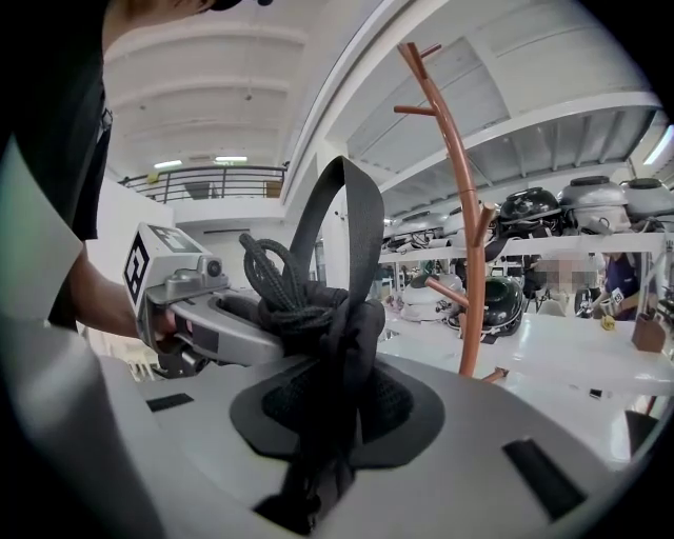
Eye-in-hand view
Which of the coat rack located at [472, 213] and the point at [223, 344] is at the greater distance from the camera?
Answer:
coat rack located at [472, 213]
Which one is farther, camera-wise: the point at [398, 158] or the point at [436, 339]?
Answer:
point at [398, 158]
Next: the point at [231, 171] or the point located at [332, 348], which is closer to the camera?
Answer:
point located at [332, 348]
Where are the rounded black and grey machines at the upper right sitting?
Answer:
They are sitting on a shelf above a white table.
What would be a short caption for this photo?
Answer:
Gripper holding a black strap in a workshop
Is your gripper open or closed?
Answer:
Closed on black straps and cords
